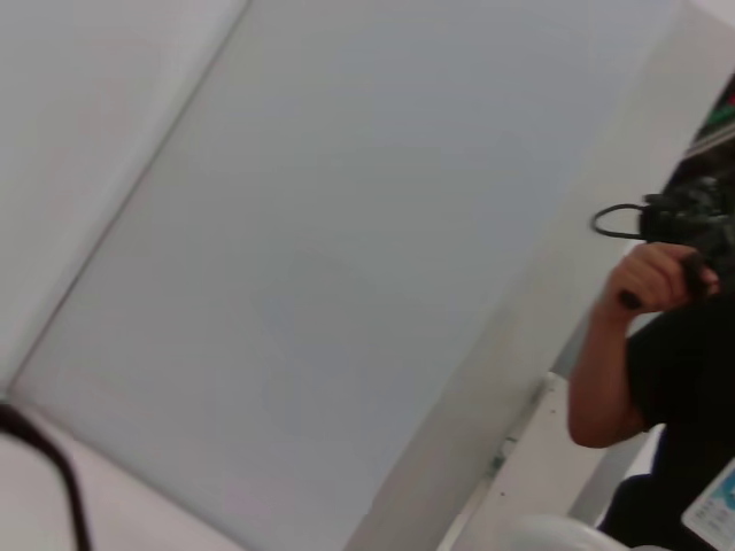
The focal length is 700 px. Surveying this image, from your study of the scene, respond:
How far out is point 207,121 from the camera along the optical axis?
723 mm

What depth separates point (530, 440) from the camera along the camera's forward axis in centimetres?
141.9

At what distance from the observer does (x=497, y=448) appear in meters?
1.361

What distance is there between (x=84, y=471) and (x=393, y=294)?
35.5 cm

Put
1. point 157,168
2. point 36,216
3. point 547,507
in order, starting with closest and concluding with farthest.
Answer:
point 36,216, point 157,168, point 547,507

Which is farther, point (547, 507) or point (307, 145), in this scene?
point (547, 507)

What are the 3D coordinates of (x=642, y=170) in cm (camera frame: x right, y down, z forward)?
(48.8, -18.7, 122.0)

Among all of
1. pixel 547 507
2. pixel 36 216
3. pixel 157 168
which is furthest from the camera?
pixel 547 507

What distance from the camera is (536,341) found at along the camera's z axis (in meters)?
1.272

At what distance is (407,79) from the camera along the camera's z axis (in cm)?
71.8

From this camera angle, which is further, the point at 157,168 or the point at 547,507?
the point at 547,507

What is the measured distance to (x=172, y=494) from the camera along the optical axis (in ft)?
2.432

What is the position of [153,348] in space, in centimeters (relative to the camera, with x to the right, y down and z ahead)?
(-21.6, 7.3, 73.4)

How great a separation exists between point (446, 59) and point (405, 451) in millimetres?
409

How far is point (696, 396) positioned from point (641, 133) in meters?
0.612

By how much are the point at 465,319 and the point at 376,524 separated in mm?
275

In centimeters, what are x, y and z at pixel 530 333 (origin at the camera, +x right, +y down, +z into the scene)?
(30.7, 9.9, 126.8)

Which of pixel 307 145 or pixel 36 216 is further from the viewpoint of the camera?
pixel 307 145

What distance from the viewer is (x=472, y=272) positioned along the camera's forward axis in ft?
2.377

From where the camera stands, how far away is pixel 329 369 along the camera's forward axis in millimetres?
733

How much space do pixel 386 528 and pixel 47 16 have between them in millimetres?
701

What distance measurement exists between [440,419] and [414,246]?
21.4 centimetres

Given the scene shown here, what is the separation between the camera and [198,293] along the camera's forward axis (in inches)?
28.84
